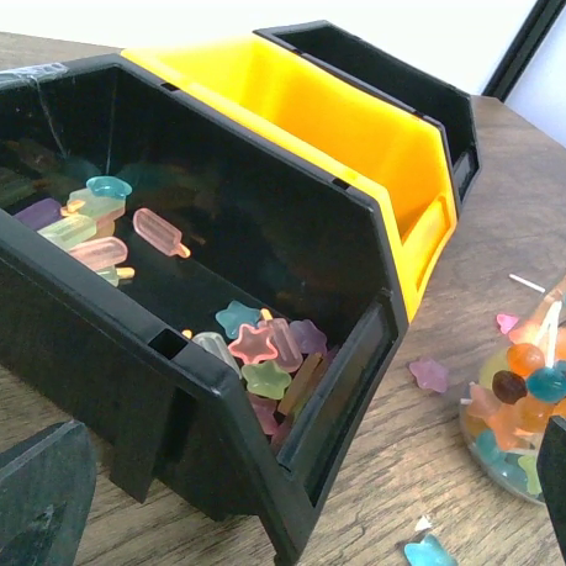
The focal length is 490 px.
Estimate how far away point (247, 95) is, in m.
0.32
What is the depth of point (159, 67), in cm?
22.1
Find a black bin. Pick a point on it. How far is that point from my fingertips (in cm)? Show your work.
Where the fingertips would meet: at (316, 450), depth: about 9.5 cm
Black bin: at (285, 239), depth: about 22.1 cm
Ahead = object depth - fingertip depth = 22.1 - 9.5 = 12.6 cm
Right of the fingertips: about -1.3 cm
Down from the fingertips: about -5.0 cm
Straight-line distance = sqrt(ahead^2 + right^2 + down^2) = sqrt(12.6^2 + (-1.3)^2 + (-5.0)^2) = 13.6 cm
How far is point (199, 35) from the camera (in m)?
0.48
